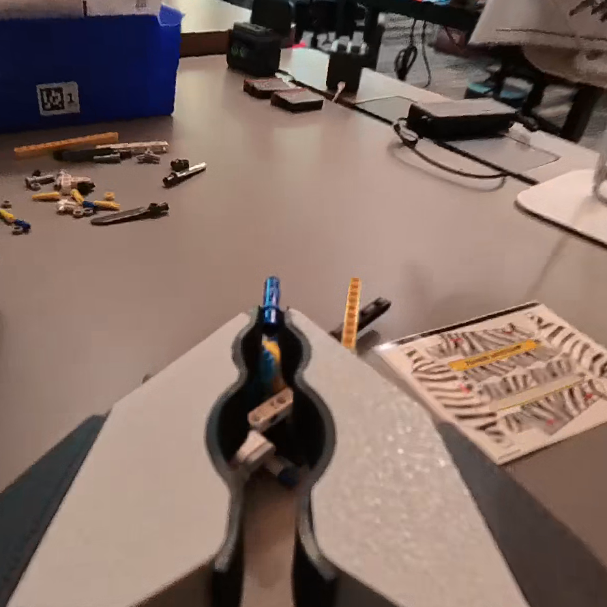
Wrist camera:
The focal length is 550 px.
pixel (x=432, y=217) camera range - 51 cm
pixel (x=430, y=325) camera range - 37 cm
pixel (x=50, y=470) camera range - 8 cm
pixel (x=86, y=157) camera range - 52 cm
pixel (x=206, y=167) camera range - 55 cm
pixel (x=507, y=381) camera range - 33 cm
